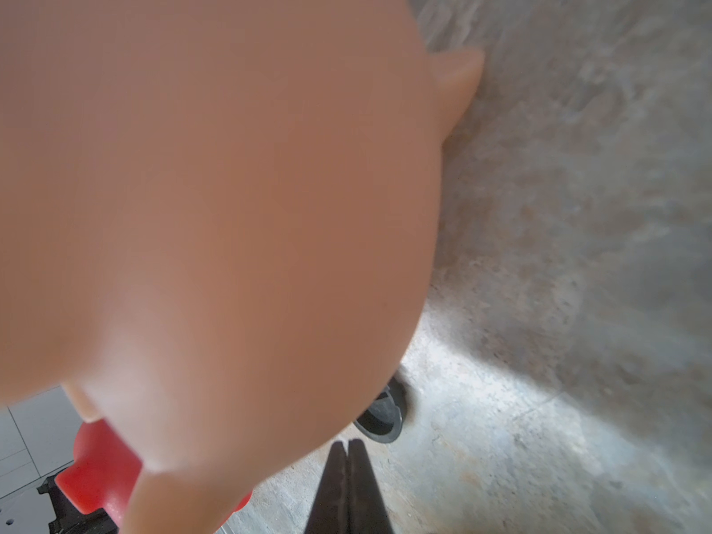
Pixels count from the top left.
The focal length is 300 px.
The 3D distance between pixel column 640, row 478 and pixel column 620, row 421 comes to 1.6 centimeters.
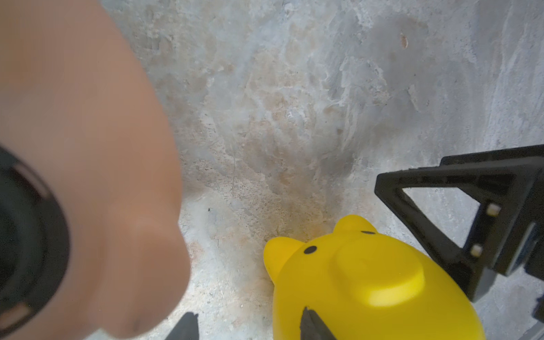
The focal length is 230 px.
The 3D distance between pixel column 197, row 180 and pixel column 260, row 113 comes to 5.6 centimeters.
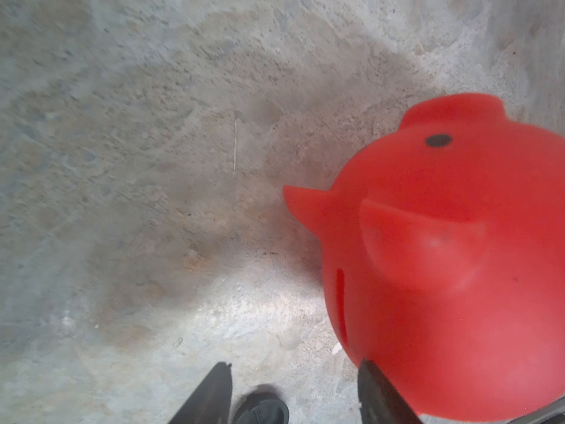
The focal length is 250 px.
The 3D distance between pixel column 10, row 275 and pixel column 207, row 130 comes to 8.6 centimeters.
